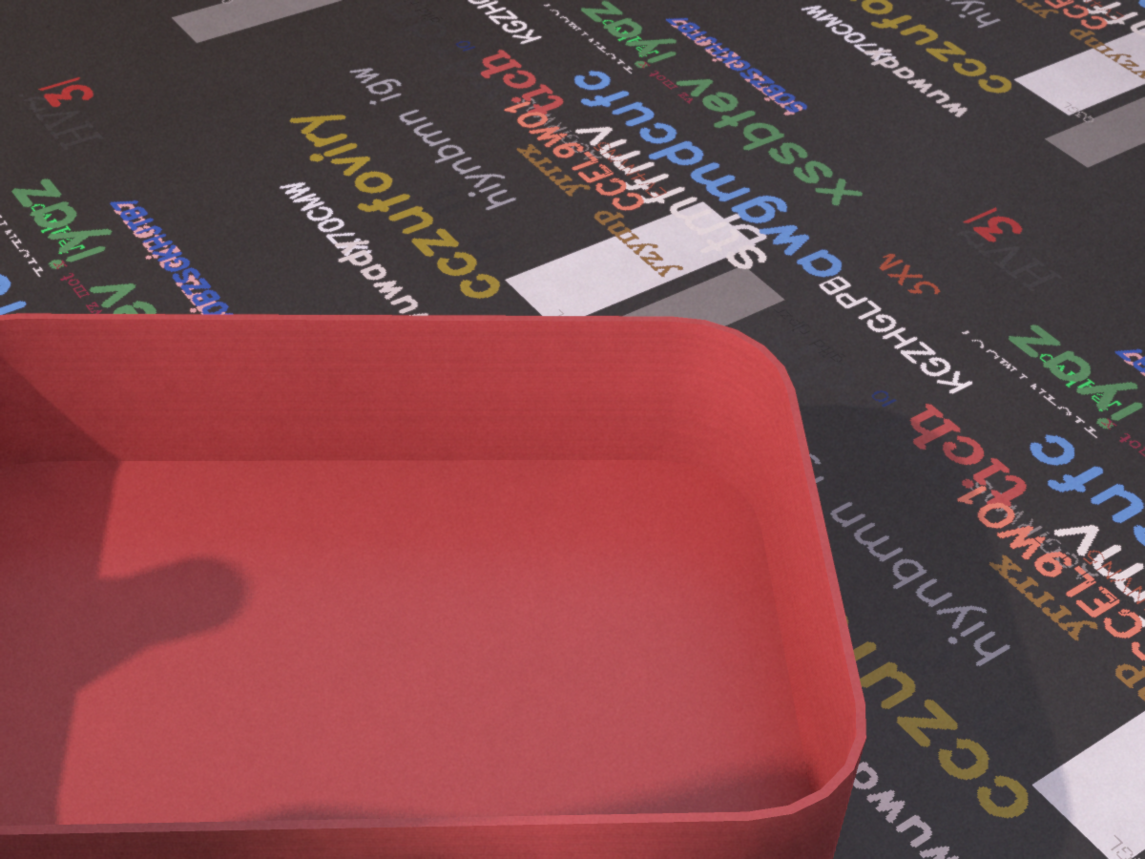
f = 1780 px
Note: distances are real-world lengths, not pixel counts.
Between the spot at pixel <97, 648> and the spot at pixel <420, 94>, the distance is 34.9 cm.
The camera is separated from the spot at pixel <566, 701> by 57.1 cm.
From the viewpoint of this photo, the spot at pixel <573, 320> is 60.7 cm away.
In camera coordinates, the spot at pixel <97, 648> has a depth of 57.7 cm.
